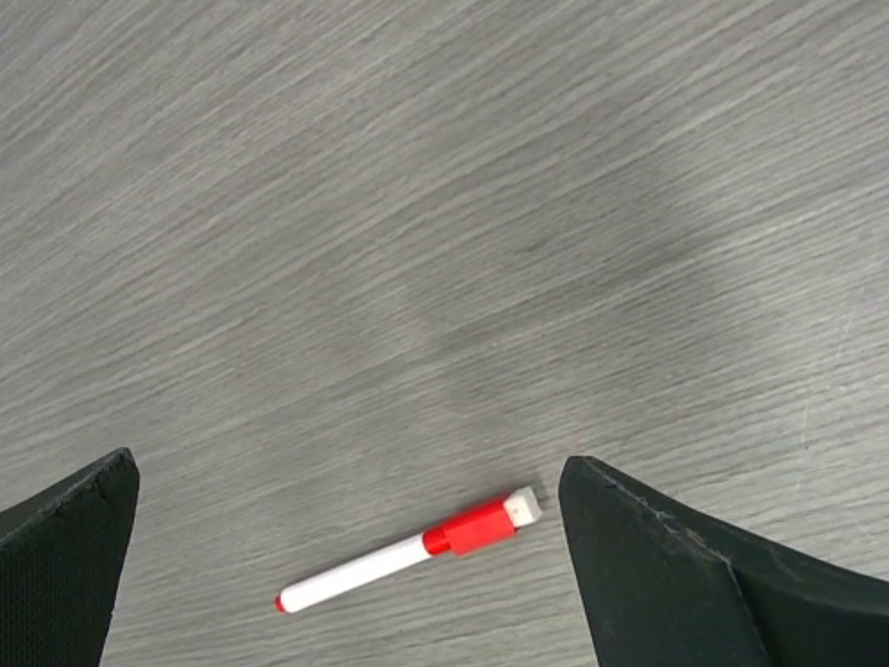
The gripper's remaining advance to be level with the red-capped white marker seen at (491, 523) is 28 millimeters.
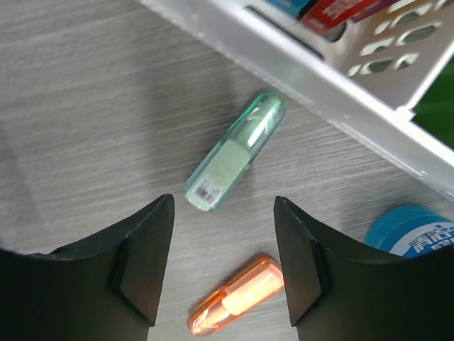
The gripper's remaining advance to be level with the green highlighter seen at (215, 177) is 25 millimeters.
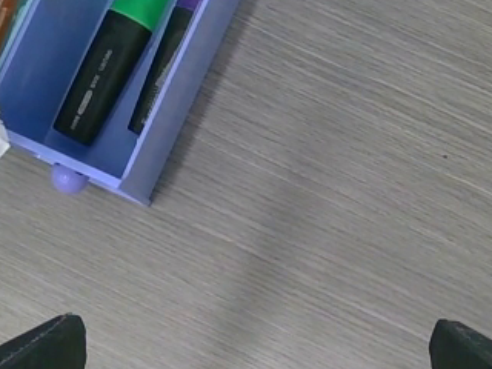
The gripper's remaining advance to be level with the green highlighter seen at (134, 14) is 230 millimeters.
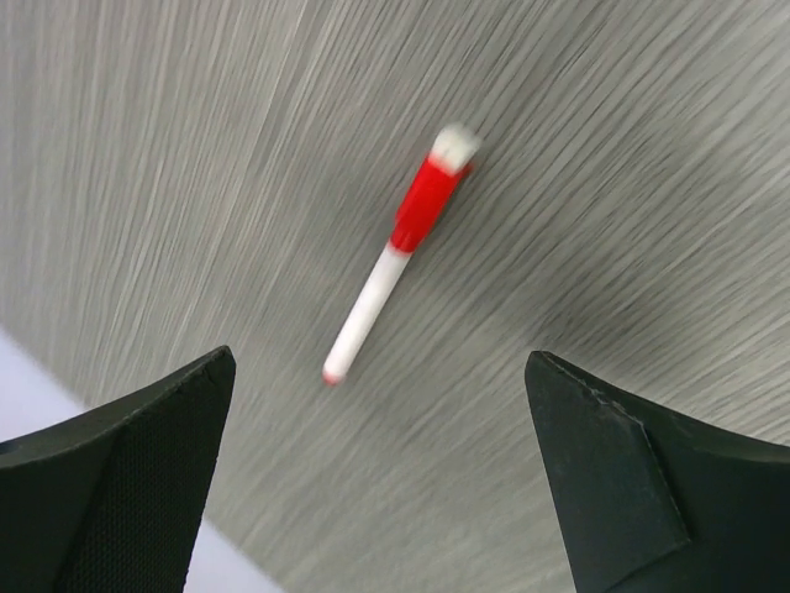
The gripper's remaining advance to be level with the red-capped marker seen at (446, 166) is 30 millimeters.
